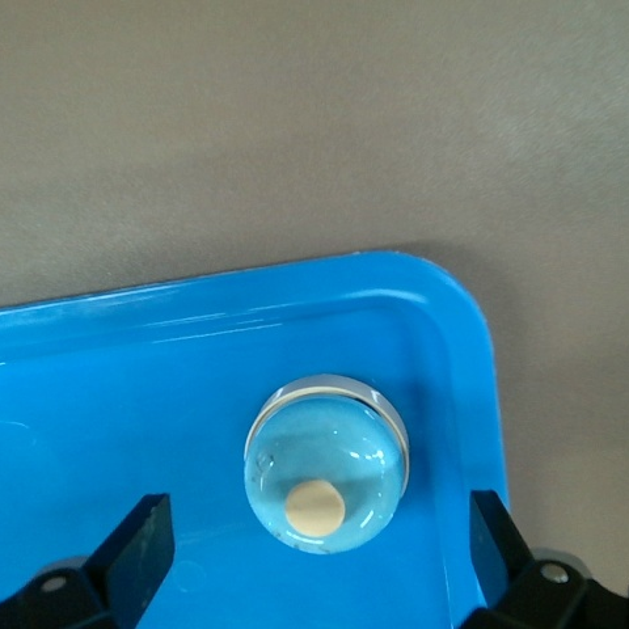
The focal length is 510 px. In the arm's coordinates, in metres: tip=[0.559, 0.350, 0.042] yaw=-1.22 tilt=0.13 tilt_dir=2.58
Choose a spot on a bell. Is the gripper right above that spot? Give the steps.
Bell: pixel (325, 481)
Going straight down, the gripper lands at: (321, 499)
Offset right in the picture ~ 0.002 m
Offset up in the picture ~ 0.005 m
Picture right, in the arm's axes = (cos(yaw), sin(yaw)) = (cos(-1.22), sin(-1.22)) = (0.344, -0.939)
Picture up, in the arm's axes = (-sin(yaw), cos(yaw)) = (0.939, 0.344)
Move = offset right * picture right + offset up * picture up = 0.002 * (0.344, -0.939) + 0.005 * (0.939, 0.344) = (0.005, 0.000) m
Goal = tip + move = (0.559, 0.350) + (0.005, 0.000) = (0.564, 0.350) m
Distance to move = sqrt(0.005**2 + 0.000**2) = 0.005 m
Lined up (within 0.02 m)? 0.005 < 0.02, so yes
